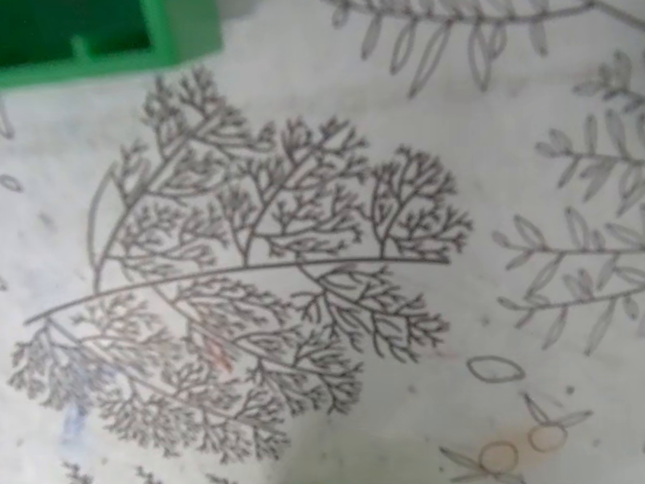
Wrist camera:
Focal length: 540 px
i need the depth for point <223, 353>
About 0.087 m
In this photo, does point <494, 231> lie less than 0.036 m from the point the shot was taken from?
No
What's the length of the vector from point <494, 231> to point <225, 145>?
About 0.039 m
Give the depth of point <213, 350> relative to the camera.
About 0.086 m
